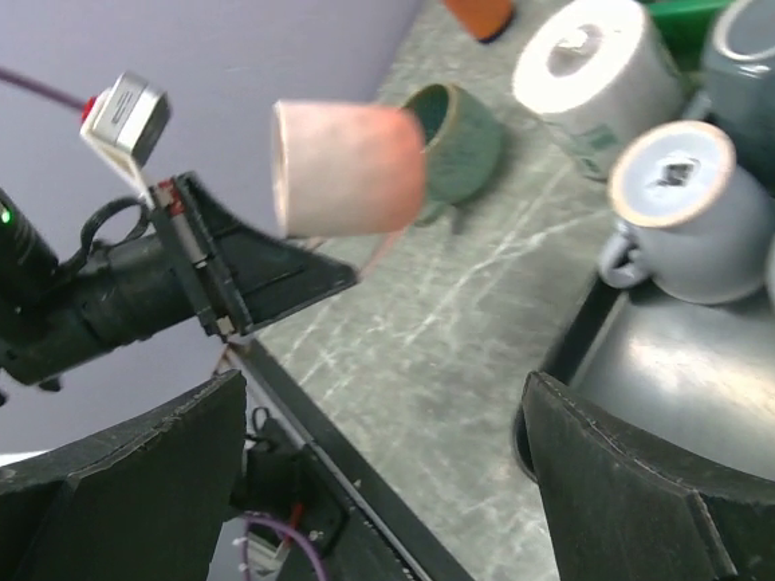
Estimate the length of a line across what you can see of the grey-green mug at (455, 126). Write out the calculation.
Real size ≈ 11.0 cm
Edge pixels: (451, 83), (463, 202)
Size in pixels = √((463 − 451)² + (202 − 83)²) = 120 px
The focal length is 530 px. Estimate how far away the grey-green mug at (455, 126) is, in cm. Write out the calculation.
Distance = focal length × real size / size in pixels = 530 × 11.0 / 120 = 48.6 cm
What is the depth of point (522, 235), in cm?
47.9
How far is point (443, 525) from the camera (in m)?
0.437
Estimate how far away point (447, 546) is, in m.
0.428
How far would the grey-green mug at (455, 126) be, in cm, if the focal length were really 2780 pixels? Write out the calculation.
Distance = focal length × real size / size in pixels = 2780 × 11.0 / 120 = 254.8 cm
